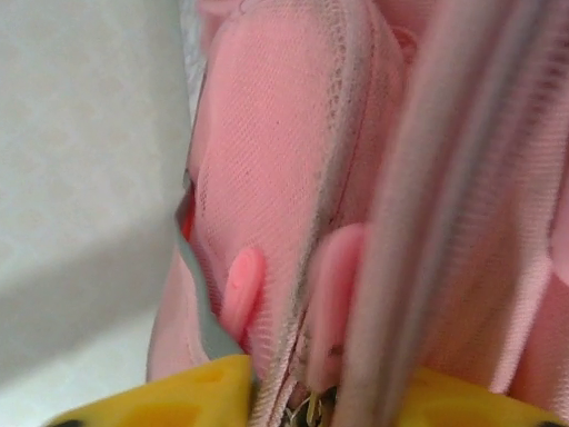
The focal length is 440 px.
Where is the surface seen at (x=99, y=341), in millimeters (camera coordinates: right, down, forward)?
(-243, 169, 588)

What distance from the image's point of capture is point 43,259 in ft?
1.820

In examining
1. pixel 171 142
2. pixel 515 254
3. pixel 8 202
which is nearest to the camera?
pixel 515 254

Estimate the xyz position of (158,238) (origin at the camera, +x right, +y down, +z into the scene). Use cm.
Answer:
(-17.6, 3.5, 62.4)

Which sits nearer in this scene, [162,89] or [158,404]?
[158,404]

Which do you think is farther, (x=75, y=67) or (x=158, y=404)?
(x=75, y=67)

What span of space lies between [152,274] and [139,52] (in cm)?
30.6

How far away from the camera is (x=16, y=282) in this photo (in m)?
0.541

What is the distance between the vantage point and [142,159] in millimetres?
613

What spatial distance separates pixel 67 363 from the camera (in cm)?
56.9

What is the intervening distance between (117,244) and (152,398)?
1.831 feet

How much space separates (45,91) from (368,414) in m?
0.595

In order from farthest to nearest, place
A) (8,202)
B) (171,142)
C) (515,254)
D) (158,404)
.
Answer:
(171,142) > (8,202) > (515,254) > (158,404)

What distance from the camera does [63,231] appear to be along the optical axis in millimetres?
565

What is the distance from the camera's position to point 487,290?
0.324 feet

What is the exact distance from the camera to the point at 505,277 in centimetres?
9.8

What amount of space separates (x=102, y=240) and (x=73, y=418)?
556mm

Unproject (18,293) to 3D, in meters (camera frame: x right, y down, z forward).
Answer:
(-0.320, 0.096, 0.542)

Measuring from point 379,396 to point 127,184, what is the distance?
0.575m

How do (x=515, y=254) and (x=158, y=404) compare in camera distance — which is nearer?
(x=158, y=404)

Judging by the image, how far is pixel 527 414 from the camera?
6.9 centimetres

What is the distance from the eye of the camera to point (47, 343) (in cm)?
55.8

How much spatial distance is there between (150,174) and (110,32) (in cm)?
19.3
